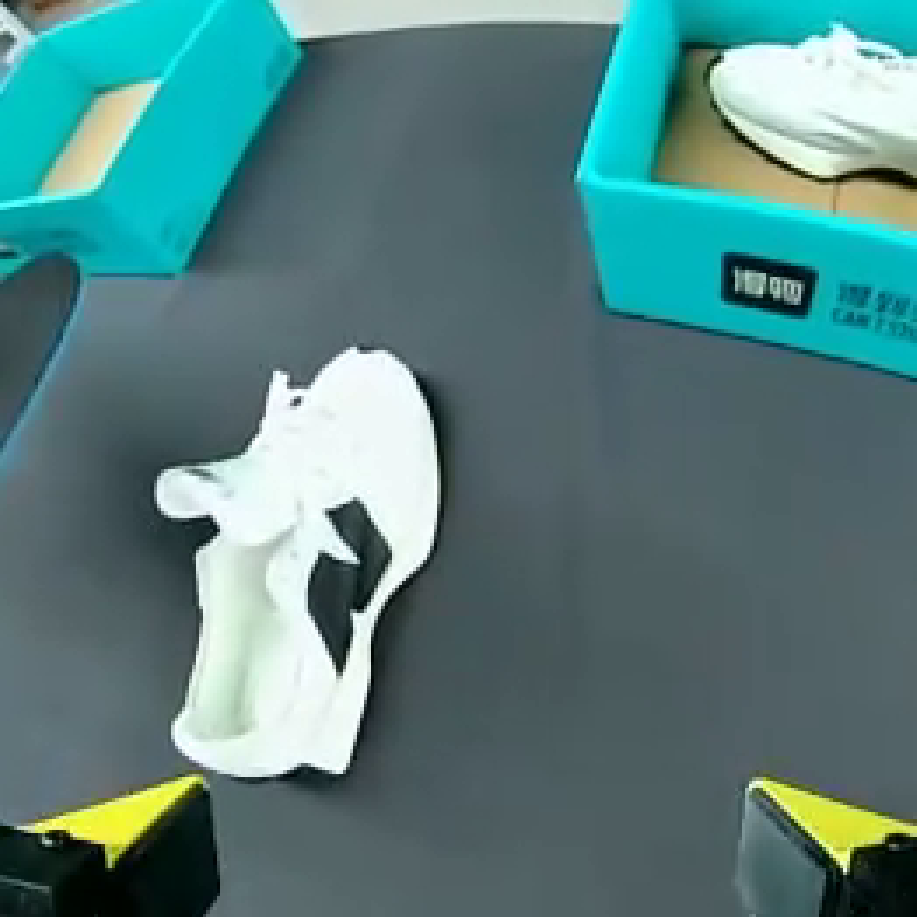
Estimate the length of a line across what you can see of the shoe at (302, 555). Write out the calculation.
True size ≈ 24.7 cm
Edges: (290, 380), (318, 767)
Size in pixels = √((318 − 290)² + (767 − 380)²) = 388 px
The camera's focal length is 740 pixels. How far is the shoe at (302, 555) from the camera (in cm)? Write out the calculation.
Distance = focal length × true size / size in pixels = 740 × 24.7 / 388 = 47.1 cm
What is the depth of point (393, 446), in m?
0.464
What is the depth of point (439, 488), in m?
0.497
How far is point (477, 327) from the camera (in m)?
0.521
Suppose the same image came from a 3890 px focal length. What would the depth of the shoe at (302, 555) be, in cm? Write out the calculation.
Distance = focal length × true size / size in pixels = 3890 × 24.7 / 388 = 247.6 cm
